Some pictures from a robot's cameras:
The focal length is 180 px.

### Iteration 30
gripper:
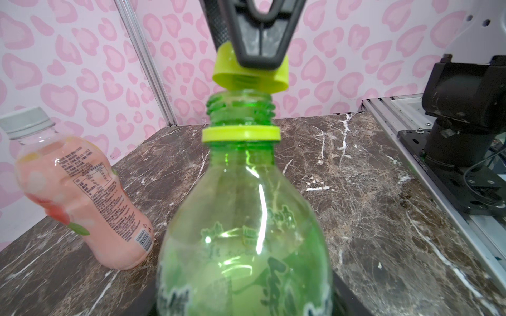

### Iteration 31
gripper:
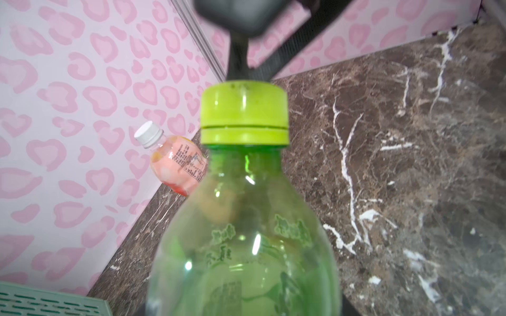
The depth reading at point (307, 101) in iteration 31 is 44.8 cm.
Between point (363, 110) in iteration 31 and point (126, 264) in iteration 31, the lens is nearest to point (363, 110) in iteration 31.
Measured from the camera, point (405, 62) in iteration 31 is 37.0 cm away.
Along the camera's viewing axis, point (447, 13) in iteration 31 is 41.0 cm out.
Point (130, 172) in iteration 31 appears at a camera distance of 51.2 cm.
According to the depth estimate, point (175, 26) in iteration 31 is 62.0 cm from the camera.
